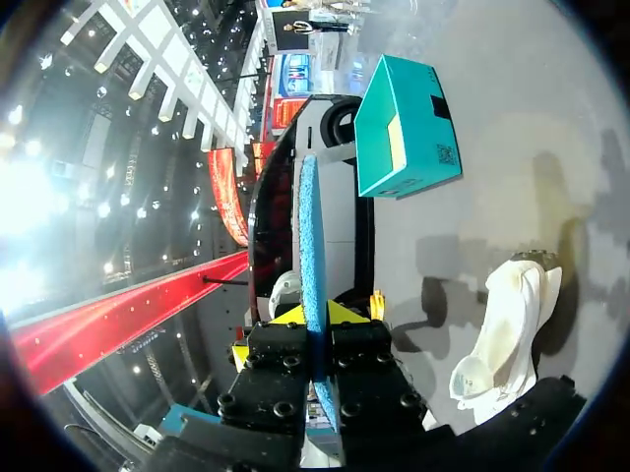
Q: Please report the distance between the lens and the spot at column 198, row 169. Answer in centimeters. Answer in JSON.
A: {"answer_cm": 621.1}
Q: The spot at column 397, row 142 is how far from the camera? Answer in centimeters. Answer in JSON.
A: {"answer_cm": 64.8}
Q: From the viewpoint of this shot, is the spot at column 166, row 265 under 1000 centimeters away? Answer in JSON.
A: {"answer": true}
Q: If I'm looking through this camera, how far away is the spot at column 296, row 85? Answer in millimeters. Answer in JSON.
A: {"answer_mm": 6478}
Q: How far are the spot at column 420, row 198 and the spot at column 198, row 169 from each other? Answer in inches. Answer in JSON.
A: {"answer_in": 292.9}
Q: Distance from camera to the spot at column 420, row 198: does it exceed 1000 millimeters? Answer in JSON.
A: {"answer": false}
